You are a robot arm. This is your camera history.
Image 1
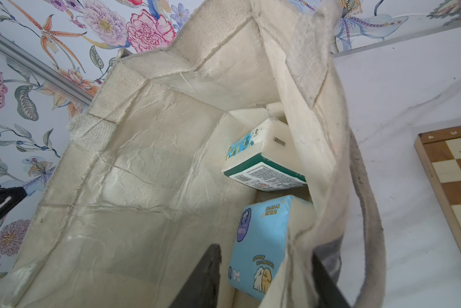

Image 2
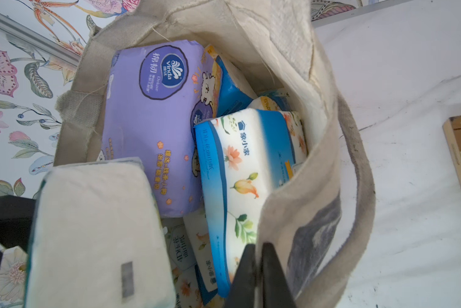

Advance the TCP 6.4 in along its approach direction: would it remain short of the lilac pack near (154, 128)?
nope
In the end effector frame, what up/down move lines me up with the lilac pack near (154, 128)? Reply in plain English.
The up/down offset of the lilac pack near (154, 128) from the tool axis, in the gripper's own frame, is 0.9 in up.
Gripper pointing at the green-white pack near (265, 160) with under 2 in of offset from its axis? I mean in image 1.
yep
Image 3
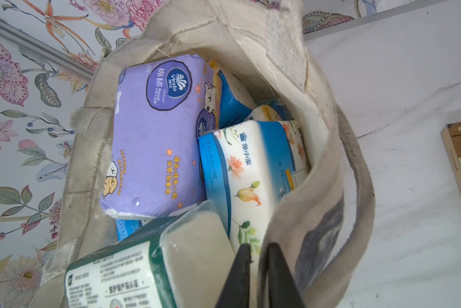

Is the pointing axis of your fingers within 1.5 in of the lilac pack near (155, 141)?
nope
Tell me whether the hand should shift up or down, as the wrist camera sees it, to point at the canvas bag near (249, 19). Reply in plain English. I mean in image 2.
Seen from the hand camera, aiming at the canvas bag near (249, 19) calls for a shift up.
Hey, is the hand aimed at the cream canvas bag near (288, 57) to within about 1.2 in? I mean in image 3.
nope
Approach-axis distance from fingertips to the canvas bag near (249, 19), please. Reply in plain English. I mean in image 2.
Looking down the gripper's axis, the fingertips are behind the canvas bag near (249, 19) by 3.9 in.
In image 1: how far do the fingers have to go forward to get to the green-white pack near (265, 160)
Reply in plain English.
Moving straight along its axis, the tool tip reaches the level of the green-white pack near (265, 160) after 5.3 in.
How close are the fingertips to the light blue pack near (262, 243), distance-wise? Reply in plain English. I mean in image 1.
The straight-line distance between the gripper tips and the light blue pack near (262, 243) is 5.8 in.
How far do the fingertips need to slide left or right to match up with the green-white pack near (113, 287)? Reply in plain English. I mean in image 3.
Lining my fingers up with the green-white pack near (113, 287) takes a sideways move of 3.7 in left.
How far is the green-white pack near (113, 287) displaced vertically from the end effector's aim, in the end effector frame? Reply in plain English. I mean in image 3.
In the wrist view, the vertical jog that puts the tool tip in line with the green-white pack near (113, 287) is 2.0 in down.
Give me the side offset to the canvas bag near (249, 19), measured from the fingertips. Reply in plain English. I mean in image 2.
The left/right gap between the gripper fingers and the canvas bag near (249, 19) measures 0.3 in left.
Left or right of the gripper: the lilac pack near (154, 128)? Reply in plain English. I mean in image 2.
To bring the tool in line with the lilac pack near (154, 128), nudge it left.
